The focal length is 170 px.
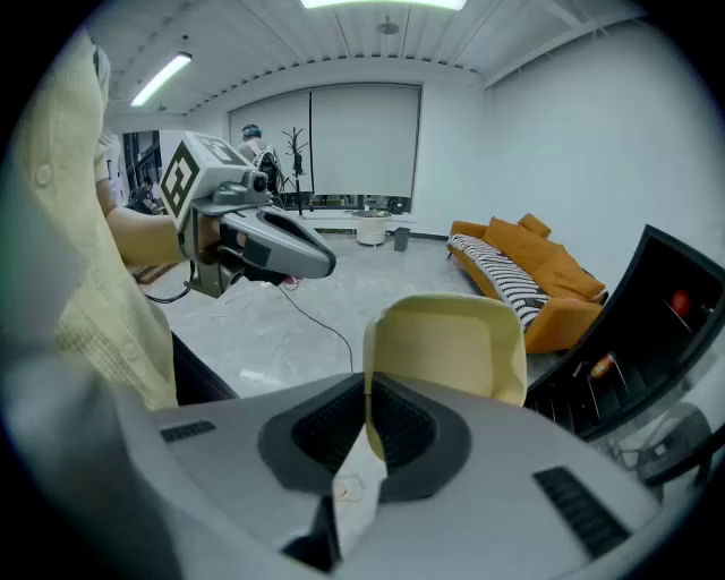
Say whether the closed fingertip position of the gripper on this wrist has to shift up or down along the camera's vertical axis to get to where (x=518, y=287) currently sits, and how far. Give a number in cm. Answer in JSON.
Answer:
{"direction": "up", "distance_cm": 7.7}

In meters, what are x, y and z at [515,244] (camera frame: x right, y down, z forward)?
(1.466, -0.459, 1.339)

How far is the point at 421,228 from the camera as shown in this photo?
2.73m

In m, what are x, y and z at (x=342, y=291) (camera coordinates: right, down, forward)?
(-0.224, 0.012, 1.516)

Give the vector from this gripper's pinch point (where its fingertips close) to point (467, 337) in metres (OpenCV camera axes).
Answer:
(0.103, -0.008, 0.041)

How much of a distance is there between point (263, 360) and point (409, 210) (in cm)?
287.3

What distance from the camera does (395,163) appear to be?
2302 mm

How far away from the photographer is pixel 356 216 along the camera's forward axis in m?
2.25

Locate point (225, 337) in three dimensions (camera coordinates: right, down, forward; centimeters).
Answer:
(-103.3, 34.0, 100.8)

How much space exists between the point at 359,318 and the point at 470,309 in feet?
3.72

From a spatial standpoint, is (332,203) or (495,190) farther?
(332,203)

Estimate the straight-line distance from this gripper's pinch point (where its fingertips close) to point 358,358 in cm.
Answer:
94.2

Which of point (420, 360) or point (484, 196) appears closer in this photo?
point (420, 360)

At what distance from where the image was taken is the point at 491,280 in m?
1.16

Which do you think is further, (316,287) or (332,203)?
(332,203)

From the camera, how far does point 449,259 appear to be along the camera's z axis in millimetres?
2150

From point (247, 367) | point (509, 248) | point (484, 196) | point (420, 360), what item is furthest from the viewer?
point (484, 196)

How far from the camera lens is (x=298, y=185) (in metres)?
2.20

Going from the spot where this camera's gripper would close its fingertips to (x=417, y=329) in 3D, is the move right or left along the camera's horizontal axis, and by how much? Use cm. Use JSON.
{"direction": "right", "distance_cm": 5.0}

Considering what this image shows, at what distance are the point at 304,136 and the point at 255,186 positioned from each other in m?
3.19

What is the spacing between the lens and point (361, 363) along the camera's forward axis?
3.127ft

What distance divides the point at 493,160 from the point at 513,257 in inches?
65.60

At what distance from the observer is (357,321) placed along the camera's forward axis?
1.23 m

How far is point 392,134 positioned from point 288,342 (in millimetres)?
3044

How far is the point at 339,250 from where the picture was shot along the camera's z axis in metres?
2.23

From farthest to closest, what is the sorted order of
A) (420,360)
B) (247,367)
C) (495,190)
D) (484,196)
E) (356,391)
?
1. (484,196)
2. (495,190)
3. (247,367)
4. (420,360)
5. (356,391)

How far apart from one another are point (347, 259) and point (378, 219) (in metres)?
0.76
